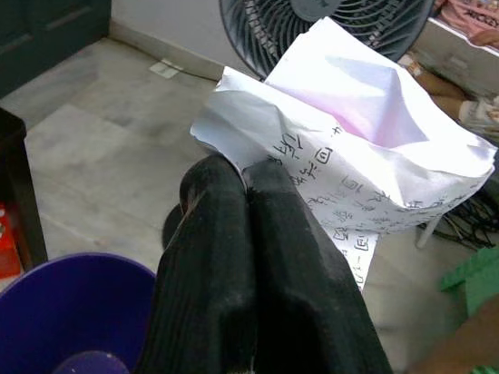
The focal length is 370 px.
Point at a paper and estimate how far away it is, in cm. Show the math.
Location: (376, 161)
Edge pixels: (271, 75), (430, 219)
Size in pixels = √((430 - 271)² + (219 - 75)²) = 215 px
Physical size ≈ 5.7 cm
Distance = focal length × physical size / size in pixels = 370 × 5.7 / 215 = 9.8 cm
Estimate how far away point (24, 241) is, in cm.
70.4
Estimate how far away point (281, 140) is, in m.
0.091
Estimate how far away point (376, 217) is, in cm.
10.0
